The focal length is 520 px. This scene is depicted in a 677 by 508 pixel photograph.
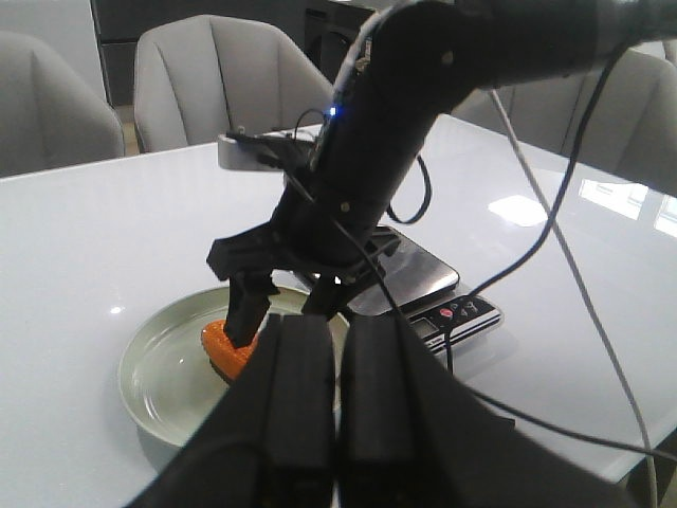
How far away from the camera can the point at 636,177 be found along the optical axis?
1.067m

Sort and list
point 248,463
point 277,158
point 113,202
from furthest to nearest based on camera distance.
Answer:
point 113,202 → point 277,158 → point 248,463

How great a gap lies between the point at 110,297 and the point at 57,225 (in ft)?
0.627

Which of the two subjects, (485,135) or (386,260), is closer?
(386,260)

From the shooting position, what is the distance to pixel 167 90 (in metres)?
1.144

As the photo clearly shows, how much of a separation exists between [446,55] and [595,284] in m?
0.438

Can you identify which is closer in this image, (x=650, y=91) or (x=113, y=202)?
(x=113, y=202)

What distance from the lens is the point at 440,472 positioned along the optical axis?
6.4 centimetres

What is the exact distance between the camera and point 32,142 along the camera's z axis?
1.018m

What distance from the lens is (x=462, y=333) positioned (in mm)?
479

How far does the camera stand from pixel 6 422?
1.308 ft

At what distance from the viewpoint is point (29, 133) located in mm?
1013

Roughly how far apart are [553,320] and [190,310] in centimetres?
36.7

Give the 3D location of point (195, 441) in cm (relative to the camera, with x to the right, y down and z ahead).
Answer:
(-2.0, 2.9, 7.2)

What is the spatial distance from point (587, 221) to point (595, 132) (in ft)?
1.504

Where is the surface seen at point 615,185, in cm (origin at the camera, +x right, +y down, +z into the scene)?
(45.2, -7.3, 85.7)

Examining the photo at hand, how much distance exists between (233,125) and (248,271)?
1.014 metres

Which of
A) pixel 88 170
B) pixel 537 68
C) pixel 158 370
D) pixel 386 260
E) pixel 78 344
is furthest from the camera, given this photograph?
pixel 88 170

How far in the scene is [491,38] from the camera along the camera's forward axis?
26.7 cm

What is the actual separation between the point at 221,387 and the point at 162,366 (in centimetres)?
5.7

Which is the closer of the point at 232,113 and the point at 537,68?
the point at 537,68

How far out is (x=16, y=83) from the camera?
3.240 feet

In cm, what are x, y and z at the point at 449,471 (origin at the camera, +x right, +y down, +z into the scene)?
(1.3, 2.9, 6.2)
